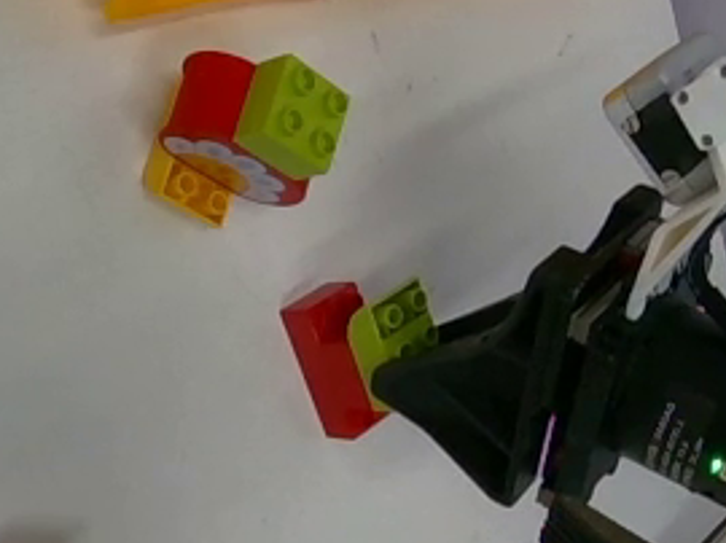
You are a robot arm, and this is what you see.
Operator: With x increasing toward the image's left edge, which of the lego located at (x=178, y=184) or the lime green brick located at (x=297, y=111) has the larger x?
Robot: The lego
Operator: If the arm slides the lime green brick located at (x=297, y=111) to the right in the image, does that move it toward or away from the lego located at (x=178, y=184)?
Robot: Away from
